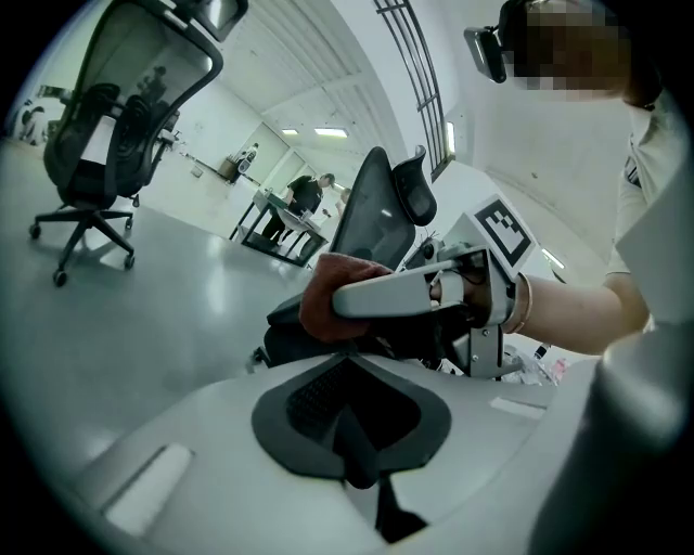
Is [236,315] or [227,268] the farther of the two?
[227,268]

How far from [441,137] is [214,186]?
205.64 inches

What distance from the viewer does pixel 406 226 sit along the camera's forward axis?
2.097 ft

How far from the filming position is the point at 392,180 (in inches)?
17.65

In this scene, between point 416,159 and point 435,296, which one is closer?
point 435,296

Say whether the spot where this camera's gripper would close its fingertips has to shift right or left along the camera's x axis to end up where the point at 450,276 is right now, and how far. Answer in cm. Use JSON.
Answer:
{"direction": "right", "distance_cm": 7.5}

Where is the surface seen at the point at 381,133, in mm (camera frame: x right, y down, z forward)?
(602, -2452, 2280)

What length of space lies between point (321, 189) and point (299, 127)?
3.115 metres

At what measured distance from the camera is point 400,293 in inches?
4.55

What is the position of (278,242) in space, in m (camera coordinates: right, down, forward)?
(-1.005, -0.489, 2.287)

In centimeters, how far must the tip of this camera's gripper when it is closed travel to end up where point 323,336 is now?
3.9

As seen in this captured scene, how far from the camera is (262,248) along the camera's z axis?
176.8 centimetres

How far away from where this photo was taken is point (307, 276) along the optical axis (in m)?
2.210

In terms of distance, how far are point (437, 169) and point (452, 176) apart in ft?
1.196

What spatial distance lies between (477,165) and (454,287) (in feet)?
20.058

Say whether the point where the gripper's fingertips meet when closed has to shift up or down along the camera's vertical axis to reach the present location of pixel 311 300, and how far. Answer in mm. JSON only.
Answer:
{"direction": "up", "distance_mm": 30}

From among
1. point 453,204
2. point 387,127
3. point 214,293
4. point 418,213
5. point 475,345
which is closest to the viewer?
point 475,345

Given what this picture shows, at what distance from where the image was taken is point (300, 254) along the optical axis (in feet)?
8.246

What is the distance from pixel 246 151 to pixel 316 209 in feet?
14.163

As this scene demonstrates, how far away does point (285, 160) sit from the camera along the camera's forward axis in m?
5.079

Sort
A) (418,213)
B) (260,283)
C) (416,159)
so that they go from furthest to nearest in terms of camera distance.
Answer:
(260,283) > (418,213) > (416,159)

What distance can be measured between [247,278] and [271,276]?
311 mm

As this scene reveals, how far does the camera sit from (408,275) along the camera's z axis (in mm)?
115

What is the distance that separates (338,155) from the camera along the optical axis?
3.969 m

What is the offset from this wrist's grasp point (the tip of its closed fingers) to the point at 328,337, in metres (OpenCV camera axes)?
(-0.024, 0.001, 0.027)

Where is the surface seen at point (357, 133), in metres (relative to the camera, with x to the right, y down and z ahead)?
(0.218, -2.814, 2.650)
